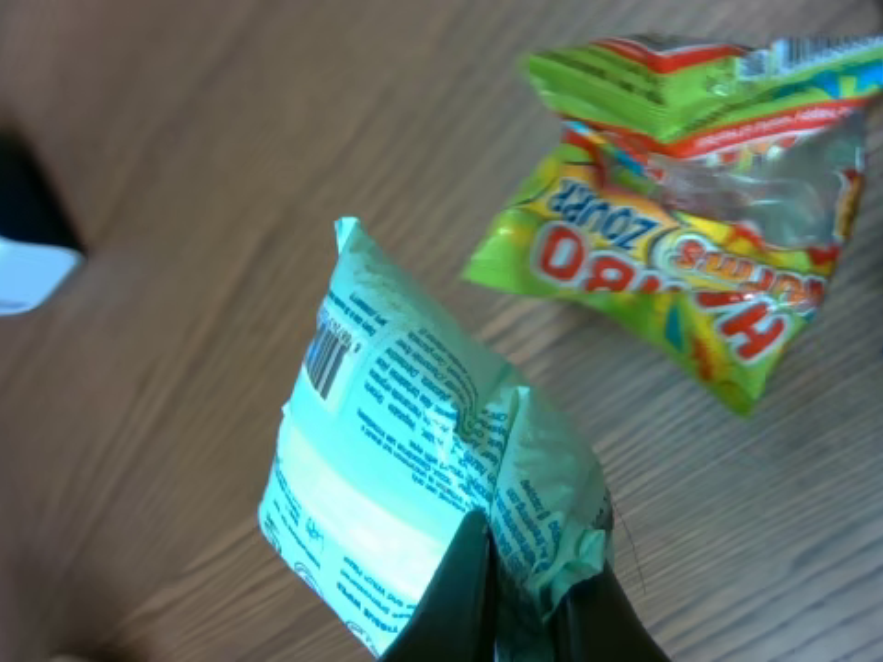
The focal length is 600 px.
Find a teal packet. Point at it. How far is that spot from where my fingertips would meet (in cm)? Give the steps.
Where the fingertips would meet: pixel (523, 547), depth ≈ 9.5 cm
Teal packet: pixel (422, 440), depth ≈ 10.0 cm
Ahead = object depth - fingertip depth = 10.0 - 9.5 = 0.5 cm
Right of the fingertips ≈ -1.7 cm
Down from the fingertips ≈ -1.6 cm
Distance = √(ahead² + right² + down²) = √(0.5² + (-1.7)² + (-1.6)²) = 2.4 cm
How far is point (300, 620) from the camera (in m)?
0.379
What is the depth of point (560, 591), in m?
0.074
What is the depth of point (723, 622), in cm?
27.1
